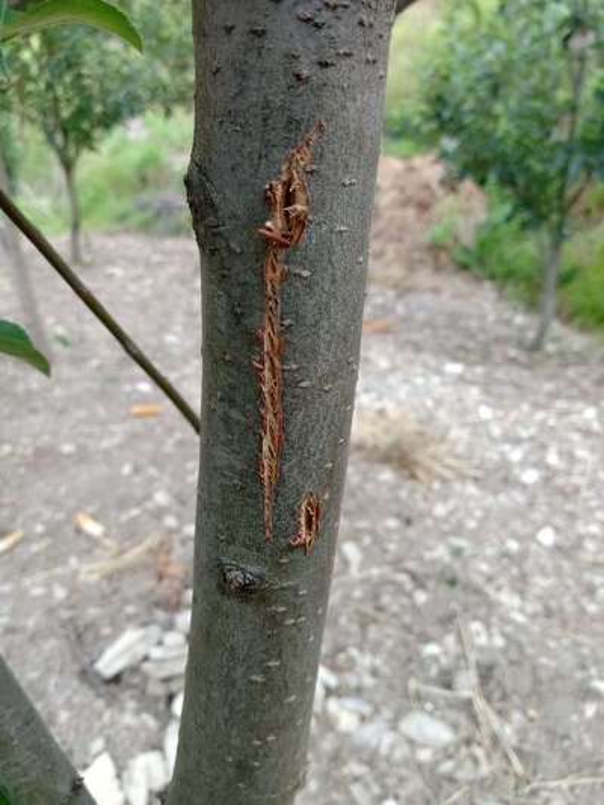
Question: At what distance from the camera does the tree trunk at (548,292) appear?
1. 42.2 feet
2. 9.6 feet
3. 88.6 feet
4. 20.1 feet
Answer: 2.

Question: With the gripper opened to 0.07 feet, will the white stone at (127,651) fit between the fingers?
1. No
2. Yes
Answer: 1.

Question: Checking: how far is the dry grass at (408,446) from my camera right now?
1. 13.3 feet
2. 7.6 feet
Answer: 2.

